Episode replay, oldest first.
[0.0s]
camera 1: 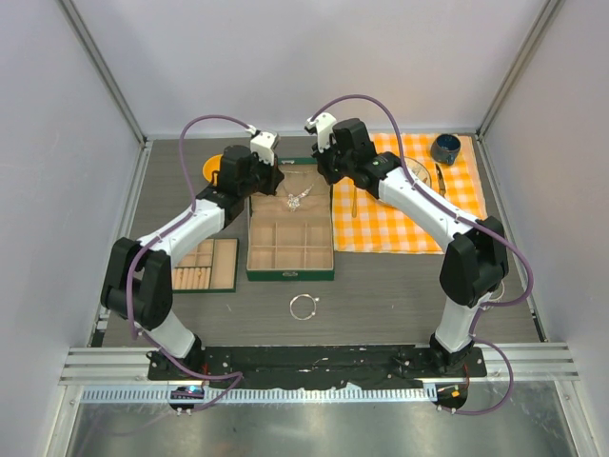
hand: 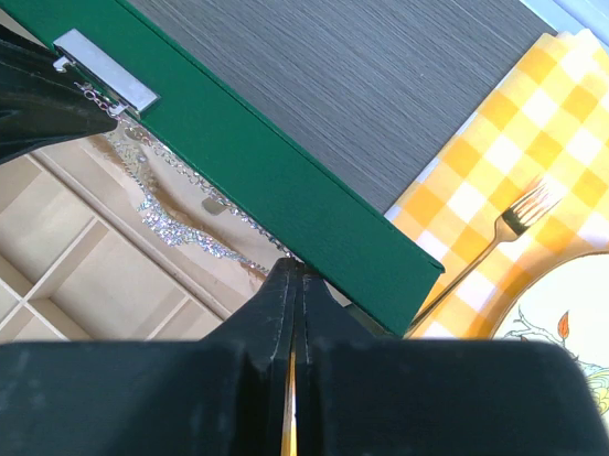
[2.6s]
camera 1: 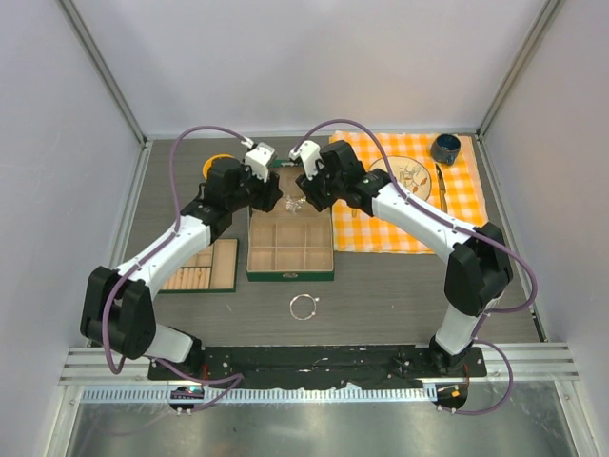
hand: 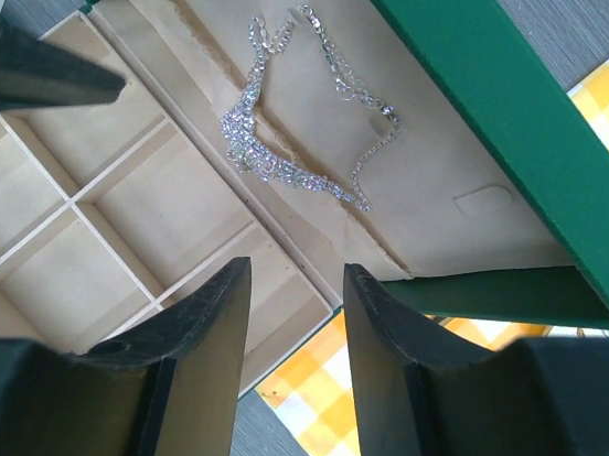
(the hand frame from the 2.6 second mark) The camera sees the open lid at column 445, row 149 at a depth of 13 cm.
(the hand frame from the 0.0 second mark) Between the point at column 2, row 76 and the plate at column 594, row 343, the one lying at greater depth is the plate at column 594, row 343.
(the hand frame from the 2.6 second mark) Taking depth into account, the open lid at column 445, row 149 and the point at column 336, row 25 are 5 cm apart.
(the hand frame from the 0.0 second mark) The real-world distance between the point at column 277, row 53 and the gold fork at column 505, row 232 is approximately 24 cm.
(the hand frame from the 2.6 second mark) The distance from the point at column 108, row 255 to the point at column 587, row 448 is 30 cm.
